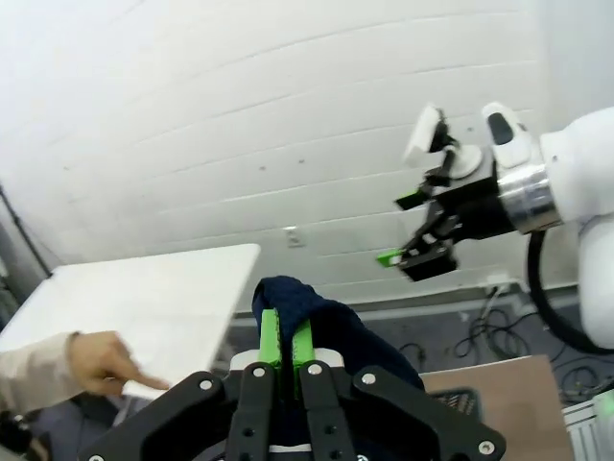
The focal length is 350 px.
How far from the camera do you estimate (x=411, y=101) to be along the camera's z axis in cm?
122.6

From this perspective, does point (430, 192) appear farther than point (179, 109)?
No

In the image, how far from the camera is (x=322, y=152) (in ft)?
4.649

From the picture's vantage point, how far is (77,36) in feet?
3.961

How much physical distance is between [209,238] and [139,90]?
2.757 ft

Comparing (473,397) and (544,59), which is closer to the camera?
(473,397)

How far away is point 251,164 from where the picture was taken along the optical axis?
59.12 inches

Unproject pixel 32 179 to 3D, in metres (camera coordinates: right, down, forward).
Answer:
(-1.825, -0.359, 1.772)

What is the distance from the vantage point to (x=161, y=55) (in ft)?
4.086

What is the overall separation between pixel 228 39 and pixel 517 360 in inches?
54.15

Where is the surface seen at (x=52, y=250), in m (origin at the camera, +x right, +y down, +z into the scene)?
(-1.951, 0.129, 2.158)

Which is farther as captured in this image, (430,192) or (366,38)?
(366,38)

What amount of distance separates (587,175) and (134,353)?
103.3 centimetres

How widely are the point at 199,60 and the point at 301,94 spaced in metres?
0.449

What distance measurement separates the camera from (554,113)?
43.76 inches

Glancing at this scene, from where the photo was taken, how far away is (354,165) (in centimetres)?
142.9

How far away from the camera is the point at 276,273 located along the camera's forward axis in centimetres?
187.0

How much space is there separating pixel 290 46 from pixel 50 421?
8.835 feet

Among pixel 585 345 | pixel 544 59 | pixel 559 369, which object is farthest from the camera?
pixel 559 369

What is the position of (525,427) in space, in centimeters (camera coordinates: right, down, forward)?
(37.3, 33.2, 44.3)

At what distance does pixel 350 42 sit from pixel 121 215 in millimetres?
1528

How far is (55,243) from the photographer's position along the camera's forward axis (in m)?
2.100

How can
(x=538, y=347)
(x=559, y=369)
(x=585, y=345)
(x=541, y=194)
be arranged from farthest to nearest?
(x=538, y=347), (x=559, y=369), (x=585, y=345), (x=541, y=194)
